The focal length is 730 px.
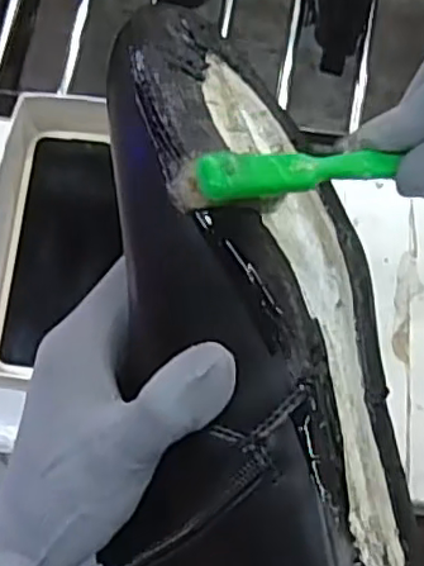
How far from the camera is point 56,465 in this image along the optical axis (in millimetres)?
259

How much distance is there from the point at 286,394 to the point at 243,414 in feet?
0.052

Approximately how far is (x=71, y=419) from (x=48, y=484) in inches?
0.94

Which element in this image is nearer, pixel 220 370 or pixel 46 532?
pixel 220 370

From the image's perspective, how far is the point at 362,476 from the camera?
0.825ft

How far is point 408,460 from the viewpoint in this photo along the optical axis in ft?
1.511

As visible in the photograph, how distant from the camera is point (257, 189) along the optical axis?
0.745 feet

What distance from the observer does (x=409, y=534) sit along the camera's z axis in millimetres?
263

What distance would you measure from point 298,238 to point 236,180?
0.044 m

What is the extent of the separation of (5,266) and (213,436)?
28.5cm

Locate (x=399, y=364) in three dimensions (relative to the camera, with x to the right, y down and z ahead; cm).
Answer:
(12.5, 5.4, 47.9)

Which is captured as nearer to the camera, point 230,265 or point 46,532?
point 230,265

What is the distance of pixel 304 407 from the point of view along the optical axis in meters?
0.239

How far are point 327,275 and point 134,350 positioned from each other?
74 millimetres

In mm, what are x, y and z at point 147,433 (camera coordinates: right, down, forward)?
(-21, 50, 240)

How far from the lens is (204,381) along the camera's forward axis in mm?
231

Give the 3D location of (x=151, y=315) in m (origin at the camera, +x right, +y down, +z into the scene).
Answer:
(-0.021, 0.012, 0.259)

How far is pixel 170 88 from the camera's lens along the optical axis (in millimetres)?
246

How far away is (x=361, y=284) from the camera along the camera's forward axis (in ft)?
0.905

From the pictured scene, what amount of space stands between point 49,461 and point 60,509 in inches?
0.68
